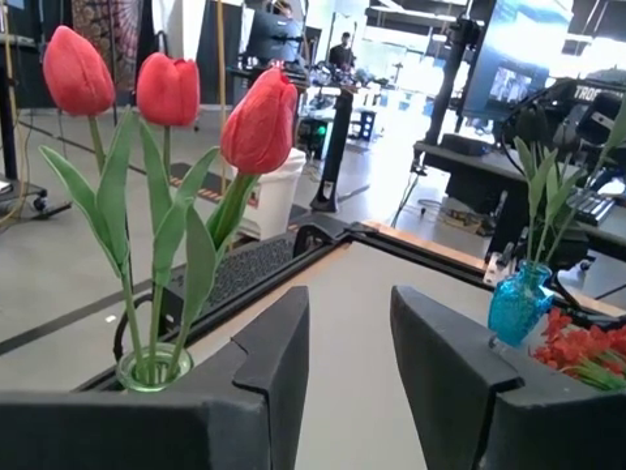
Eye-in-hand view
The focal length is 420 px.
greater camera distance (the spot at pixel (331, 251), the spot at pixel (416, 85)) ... spot at pixel (416, 85)
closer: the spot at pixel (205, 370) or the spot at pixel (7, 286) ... spot at pixel (205, 370)
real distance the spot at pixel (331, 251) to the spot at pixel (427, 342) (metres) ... 0.752
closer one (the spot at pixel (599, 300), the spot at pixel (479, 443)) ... spot at pixel (479, 443)
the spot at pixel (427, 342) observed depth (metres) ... 0.081
